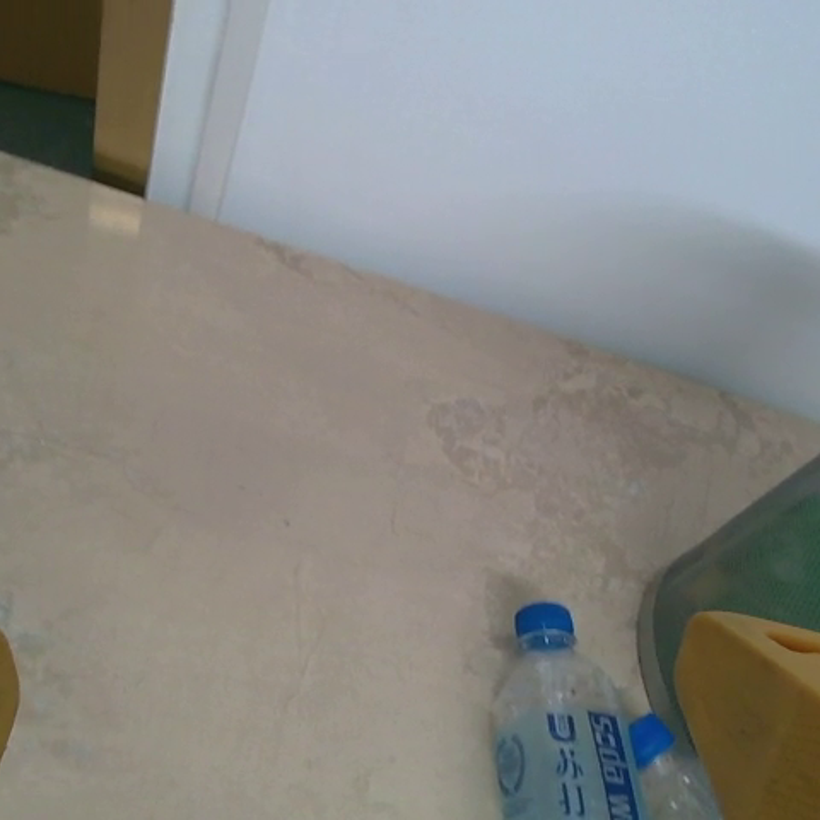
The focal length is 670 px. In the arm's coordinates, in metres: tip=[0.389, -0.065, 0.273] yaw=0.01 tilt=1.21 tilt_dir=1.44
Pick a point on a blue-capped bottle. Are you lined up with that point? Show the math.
Blue-capped bottle: at (564, 759)
Where the gripper would land if lowered vertically: below the picture
Offset right in the picture ≈ 0.184 m
Offset up in the picture ≈ 0.045 m
Picture right, in the arm's axes = (cos(yaw), sin(yaw)) = (cos(0.01), sin(0.01)) = (1.000, 0.010)
Picture up, in the arm's axes = (-sin(yaw), cos(yaw)) = (-0.010, 1.000)
Move = offset right × picture right + offset up × picture up = 0.184 × (1.000, 0.010) + 0.045 × (-0.010, 1.000) = (0.184, 0.047) m
Goal = tip + move = (0.389, -0.065) + (0.184, 0.047) = (0.573, -0.018) m
Distance to move = √(0.184² + 0.047²) = 0.190 m
Lined up (within 0.02 m)? 0.190 ≥ 0.02, so no
